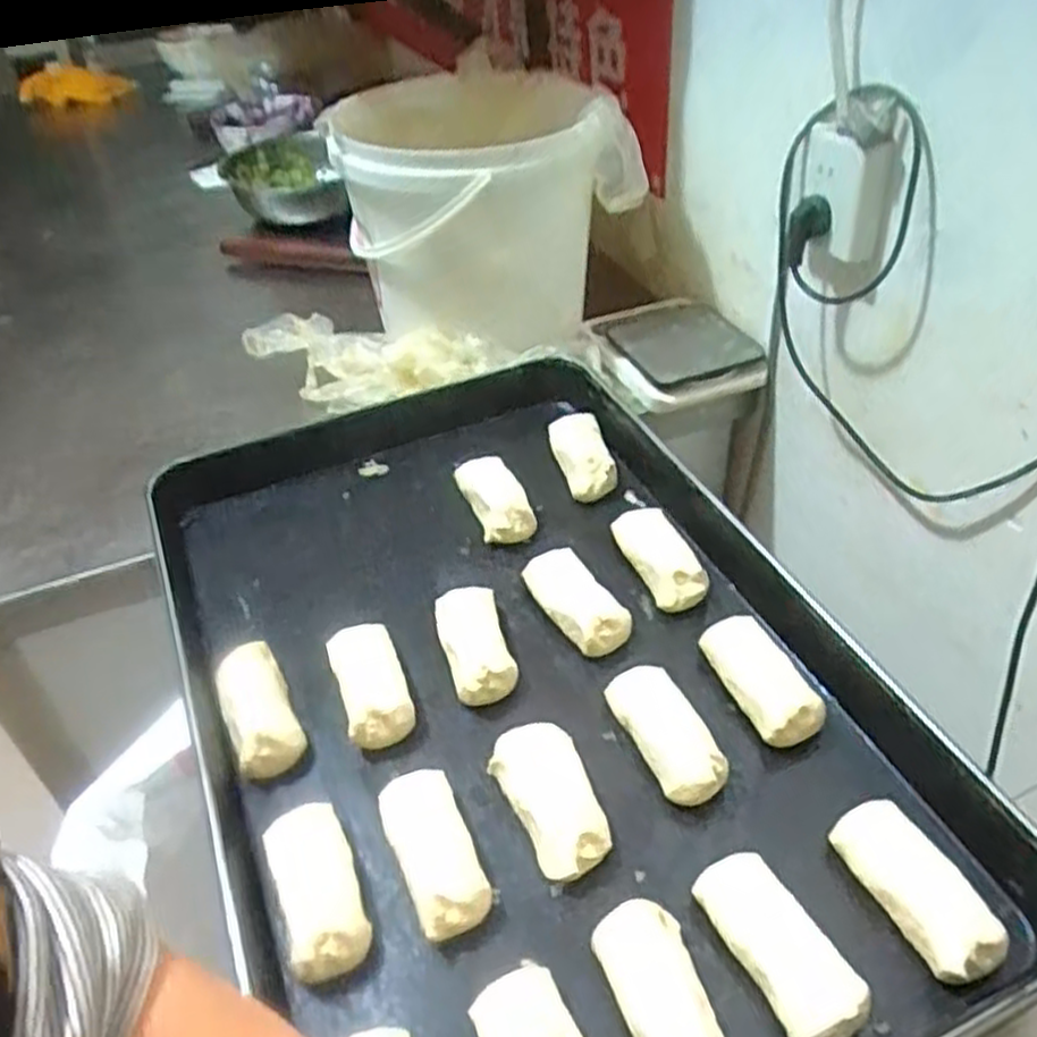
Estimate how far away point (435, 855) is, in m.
0.477
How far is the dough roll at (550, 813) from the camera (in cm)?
51.5
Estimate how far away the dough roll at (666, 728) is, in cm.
54.5
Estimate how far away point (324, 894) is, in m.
0.463
